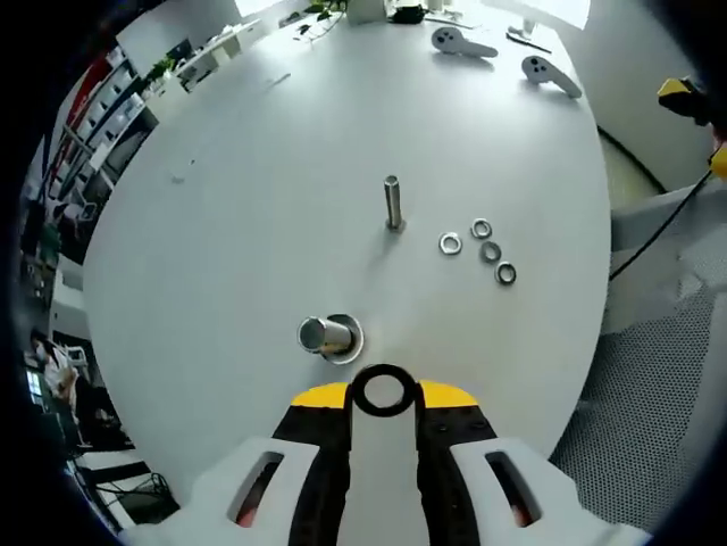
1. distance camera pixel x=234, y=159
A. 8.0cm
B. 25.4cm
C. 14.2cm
B. 25.4cm
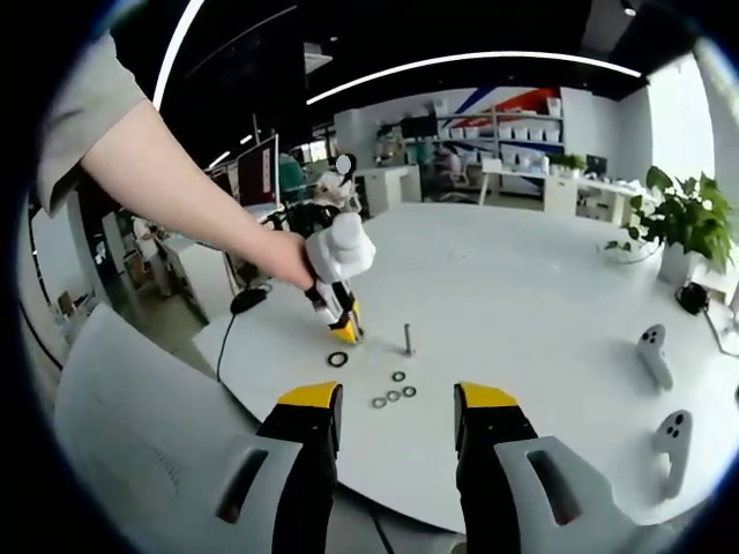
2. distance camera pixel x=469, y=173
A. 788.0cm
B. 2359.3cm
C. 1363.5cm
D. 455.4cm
D. 455.4cm
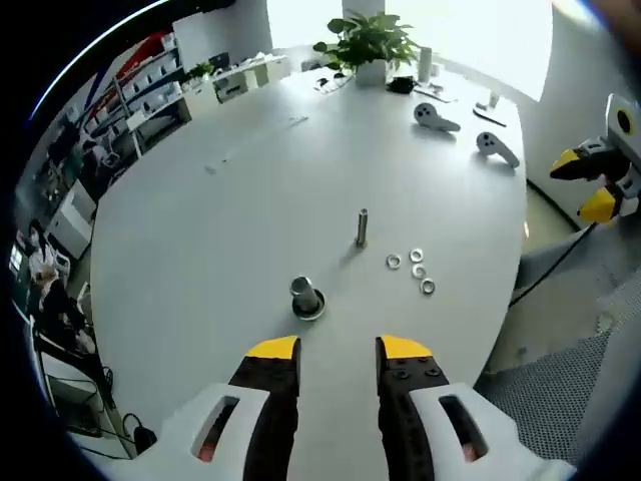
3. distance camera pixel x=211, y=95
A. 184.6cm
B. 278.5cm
A. 184.6cm
